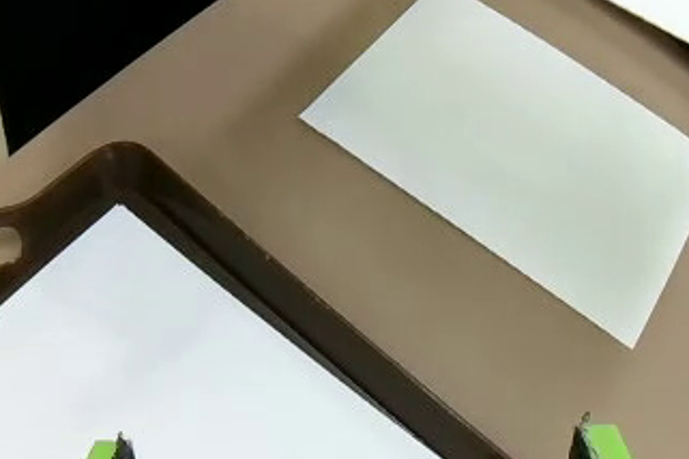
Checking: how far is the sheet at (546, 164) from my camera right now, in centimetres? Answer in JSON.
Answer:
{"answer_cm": 58.1}
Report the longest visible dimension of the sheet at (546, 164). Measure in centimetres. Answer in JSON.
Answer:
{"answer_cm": 29.4}
